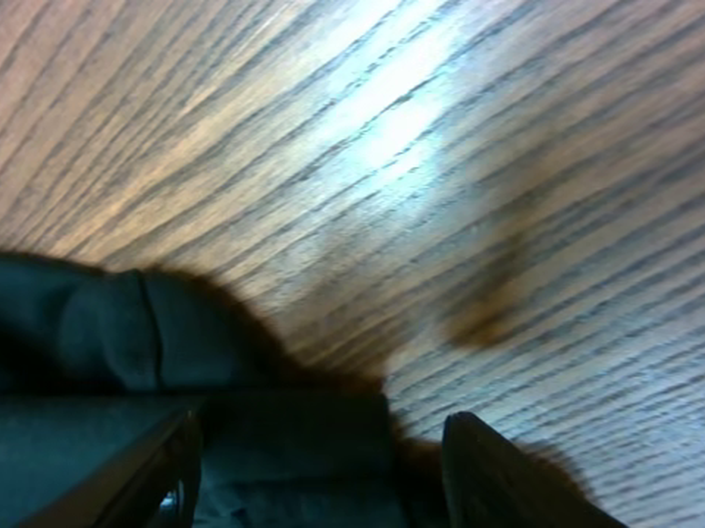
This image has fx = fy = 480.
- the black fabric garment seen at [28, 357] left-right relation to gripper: left
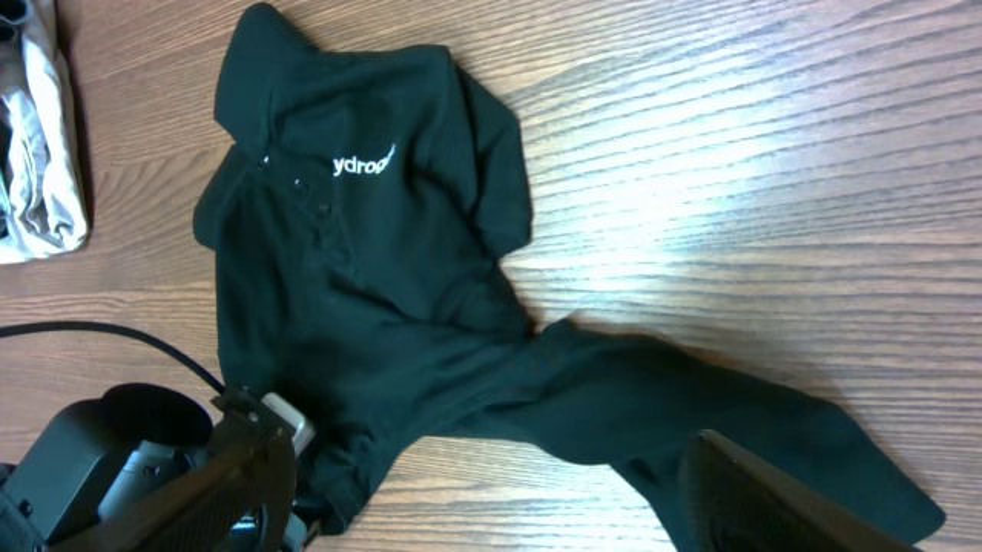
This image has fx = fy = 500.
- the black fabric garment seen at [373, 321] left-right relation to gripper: left
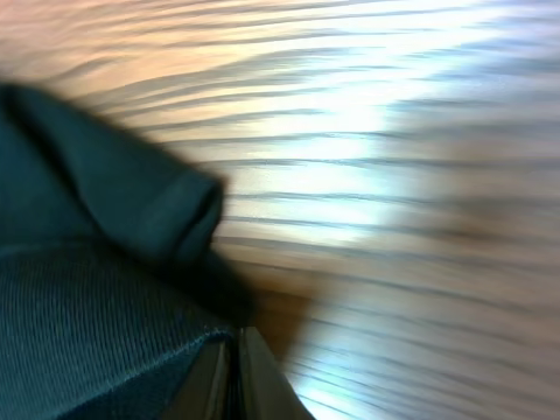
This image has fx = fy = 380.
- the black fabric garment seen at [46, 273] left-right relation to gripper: left
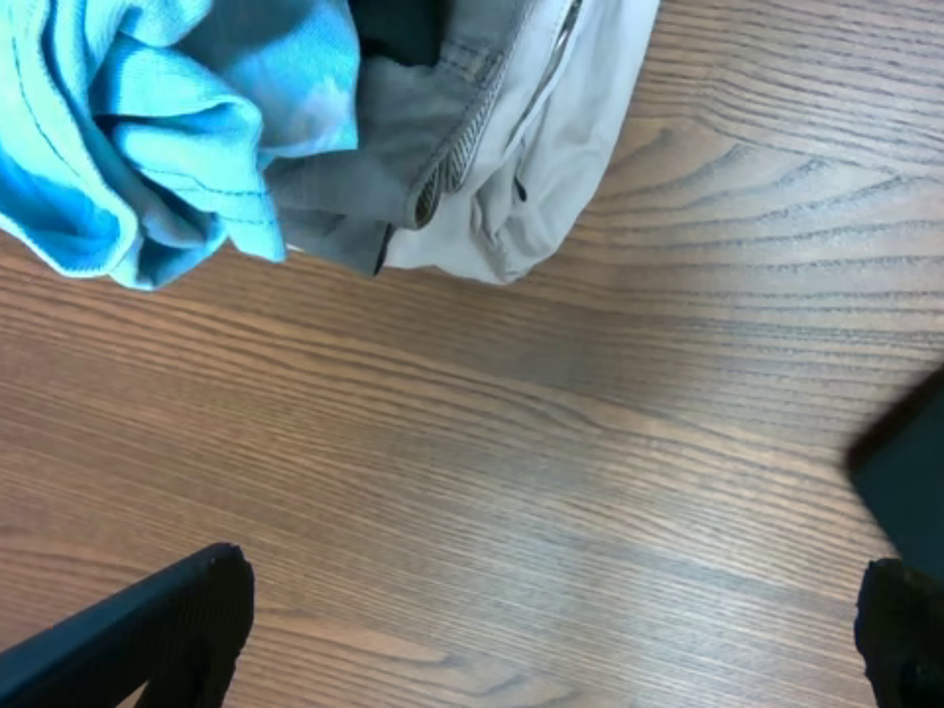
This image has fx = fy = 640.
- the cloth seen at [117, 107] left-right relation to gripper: left
